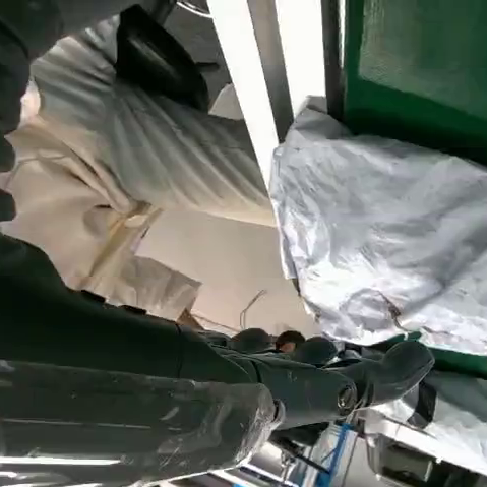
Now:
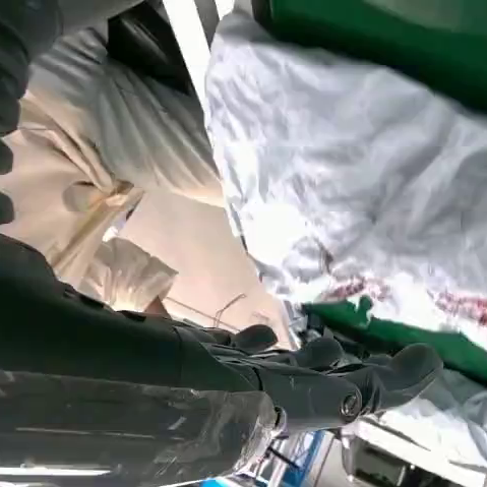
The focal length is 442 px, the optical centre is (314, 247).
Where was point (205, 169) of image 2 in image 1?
[225, 185]
